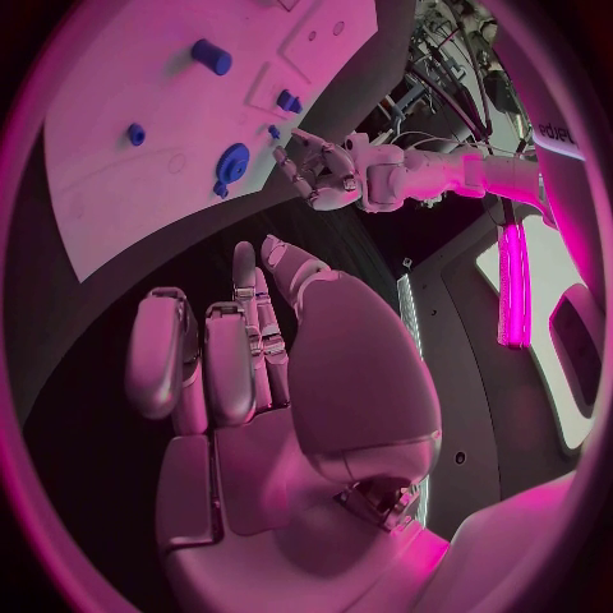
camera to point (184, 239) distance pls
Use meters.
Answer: About 0.278 m.
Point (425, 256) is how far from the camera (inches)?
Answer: About 95.7 in from the camera.
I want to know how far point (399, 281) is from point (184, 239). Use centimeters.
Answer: The distance is about 319.2 cm.
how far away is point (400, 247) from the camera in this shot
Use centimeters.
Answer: The camera is 253.2 cm from point (400, 247).
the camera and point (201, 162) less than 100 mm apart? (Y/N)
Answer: N
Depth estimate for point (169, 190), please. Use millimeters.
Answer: The depth is 167 mm.
